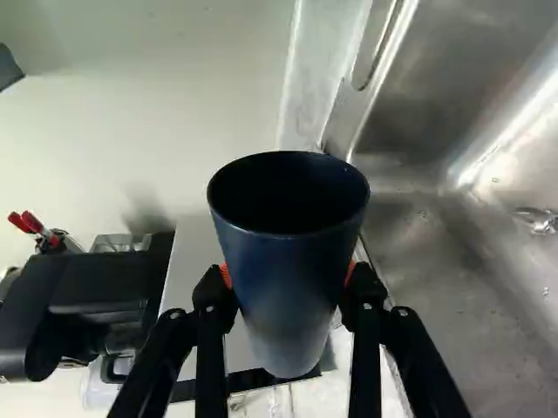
Question: What distance is the spot at pixel <152, 257> from the camera at? Roughly is fine.
Answer: About 48 centimetres.

Question: Camera distance of the spot at pixel <55, 214>? Roughly is fine.
Answer: Around 55 centimetres.

Question: Which lies at a shorter distance from the camera: the spot at pixel <414, 212> or the spot at pixel <347, 309>?
Answer: Pretty sure it's the spot at pixel <347, 309>.

Question: Order the spot at pixel <422, 191> and the spot at pixel <234, 130> by distance to the camera: which is closest?
Answer: The spot at pixel <422, 191> is in front.

